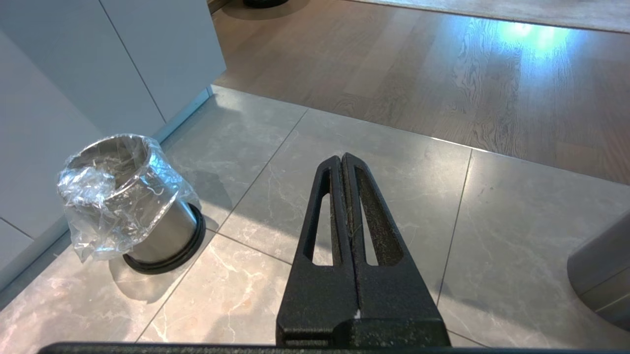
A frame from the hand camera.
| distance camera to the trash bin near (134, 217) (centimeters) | 63.9 |
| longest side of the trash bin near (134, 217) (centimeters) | 35.2 |
